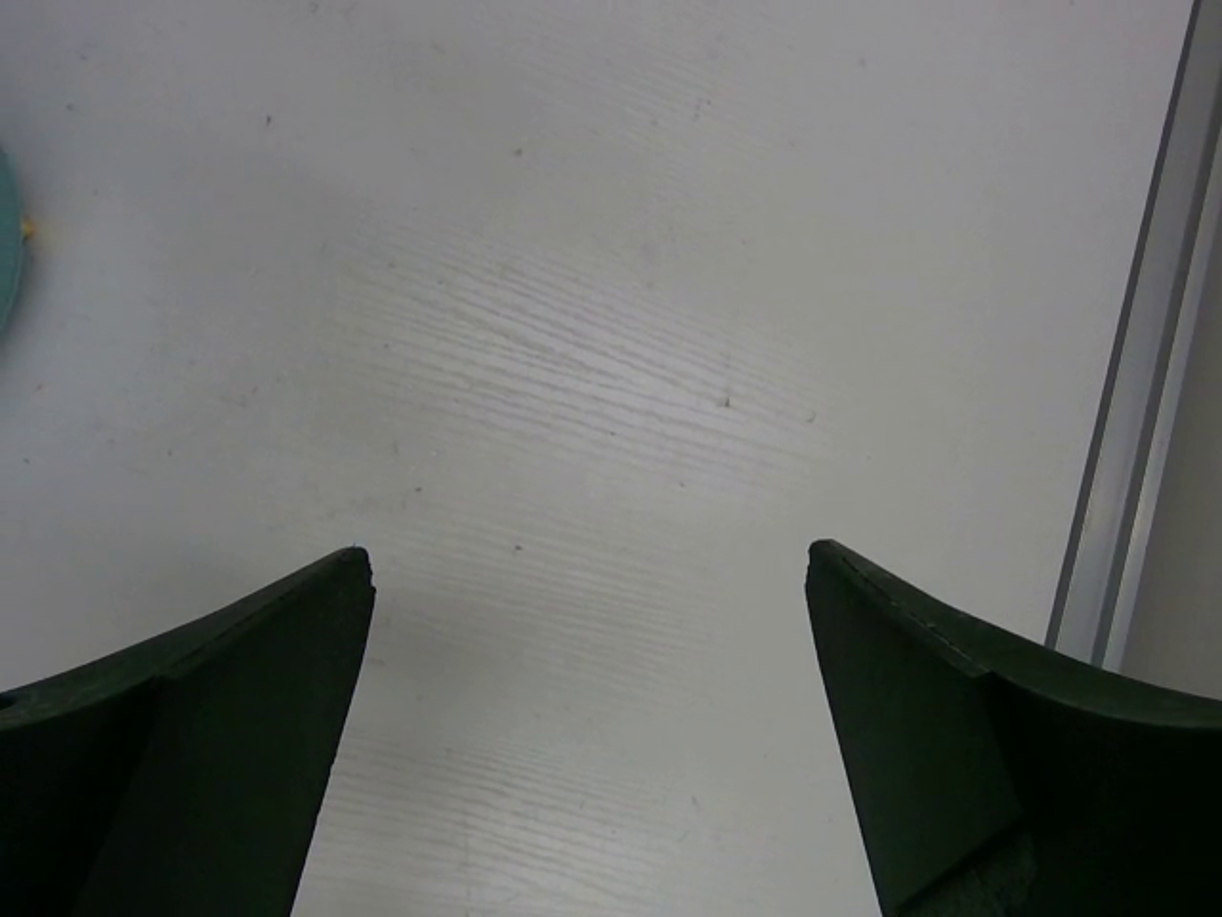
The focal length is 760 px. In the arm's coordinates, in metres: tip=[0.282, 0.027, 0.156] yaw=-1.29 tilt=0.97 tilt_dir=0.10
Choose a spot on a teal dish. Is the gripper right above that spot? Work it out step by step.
Teal dish: at (10, 205)
Where the gripper would land: (511, 542)
Gap right in the image ~ -0.150 m
Gap up in the image ~ 0.101 m
Image right, in the arm's axes = (cos(yaw), sin(yaw)) = (cos(-1.29), sin(-1.29)) = (0.277, -0.961)
Image up, in the arm's axes = (-sin(yaw), cos(yaw)) = (0.961, 0.277)
Move = gap right * image right + gap up * image up = -0.150 * (0.277, -0.961) + 0.101 * (0.961, 0.277) = (0.056, 0.172) m
Goal = tip + move = (0.282, 0.027) + (0.056, 0.172) = (0.338, 0.199) m
Distance to move = sqrt(0.056**2 + 0.172**2) = 0.181 m
Lined up (within 0.02 m)? 0.181 >= 0.02, so no
